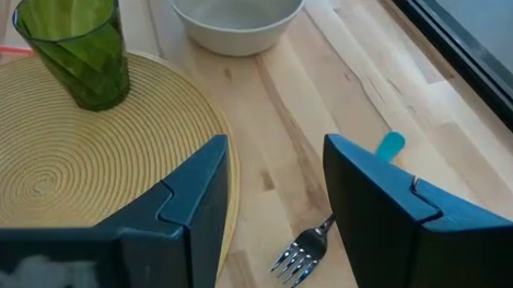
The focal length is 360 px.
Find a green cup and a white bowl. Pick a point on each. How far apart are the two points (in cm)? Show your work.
Green cup: pixel (68, 13), depth ≈ 35.7 cm
White bowl: pixel (235, 8), depth ≈ 50.5 cm
Offset across the image ≈ 16.8 cm
Depth offset = 50.5 - 35.7 = 14.8 cm
Straight-line distance = √(offset across the image² + depth offset²) = √(16.8² + 14.8²) = 22.4 cm
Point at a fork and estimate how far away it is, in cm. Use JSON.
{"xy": [306, 252], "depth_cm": 29.9}
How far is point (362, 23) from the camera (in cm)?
49.4
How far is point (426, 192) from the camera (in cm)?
7.0
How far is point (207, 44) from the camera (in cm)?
42.6
